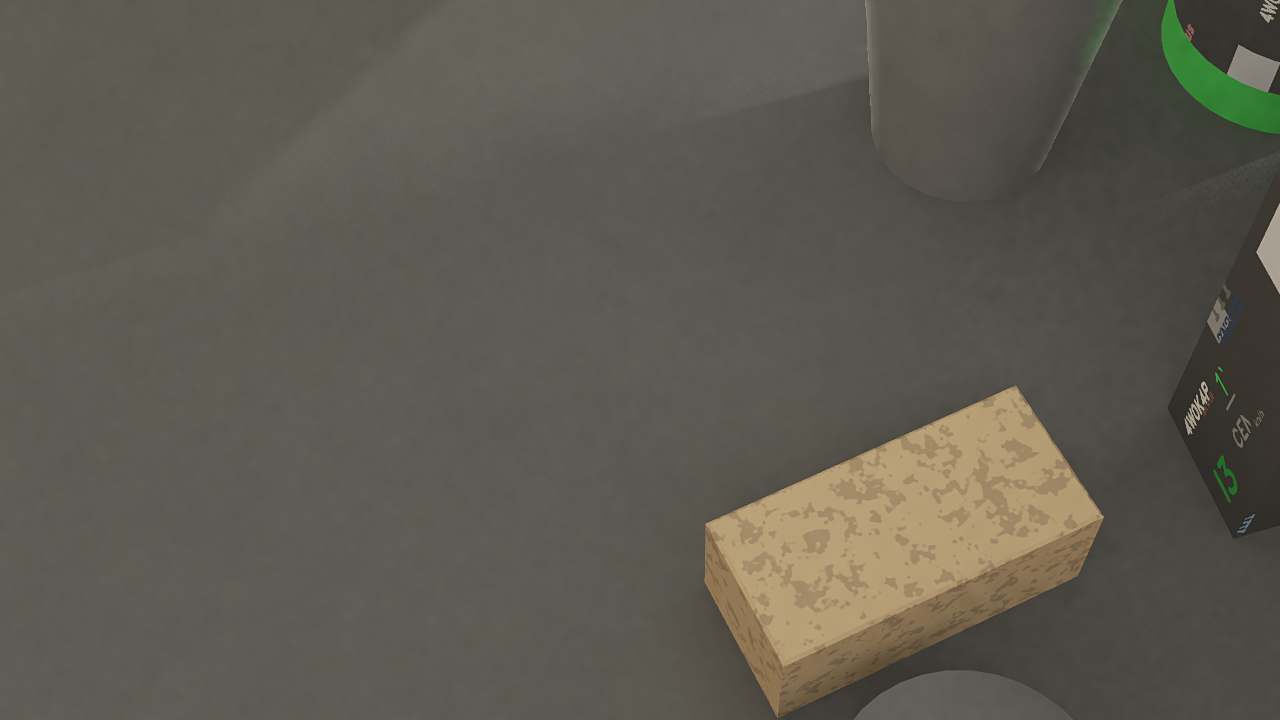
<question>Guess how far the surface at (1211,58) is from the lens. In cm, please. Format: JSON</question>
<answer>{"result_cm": 46.4}</answer>
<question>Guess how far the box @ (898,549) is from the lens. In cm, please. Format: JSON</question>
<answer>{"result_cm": 38.2}</answer>
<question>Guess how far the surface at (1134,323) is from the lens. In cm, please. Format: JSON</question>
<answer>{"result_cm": 44.5}</answer>
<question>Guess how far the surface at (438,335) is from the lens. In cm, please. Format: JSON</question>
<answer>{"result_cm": 44.8}</answer>
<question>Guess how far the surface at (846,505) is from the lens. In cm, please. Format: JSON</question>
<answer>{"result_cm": 38.7}</answer>
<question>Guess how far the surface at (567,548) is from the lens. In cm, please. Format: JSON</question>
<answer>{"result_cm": 41.9}</answer>
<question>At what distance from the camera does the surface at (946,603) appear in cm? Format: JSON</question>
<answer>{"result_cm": 38.5}</answer>
